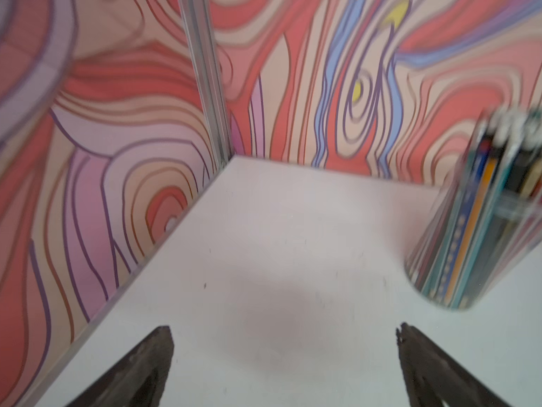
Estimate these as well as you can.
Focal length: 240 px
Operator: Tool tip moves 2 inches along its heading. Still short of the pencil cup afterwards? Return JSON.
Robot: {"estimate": true}
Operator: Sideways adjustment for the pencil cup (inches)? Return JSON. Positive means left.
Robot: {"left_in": -6.7}
